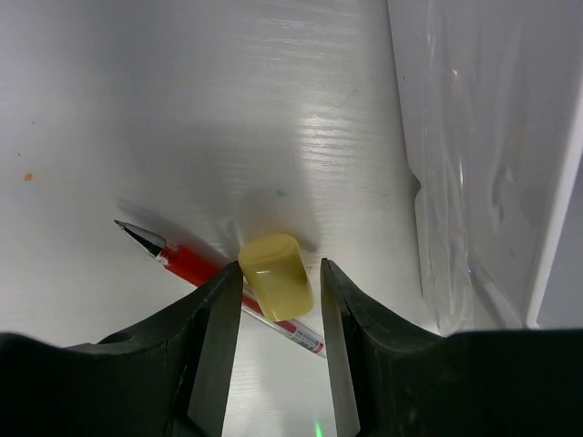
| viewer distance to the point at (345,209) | 153 mm. |
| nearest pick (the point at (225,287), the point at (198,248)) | The point at (225,287). |
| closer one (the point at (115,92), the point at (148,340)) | The point at (148,340). |
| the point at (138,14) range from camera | 94 mm. |
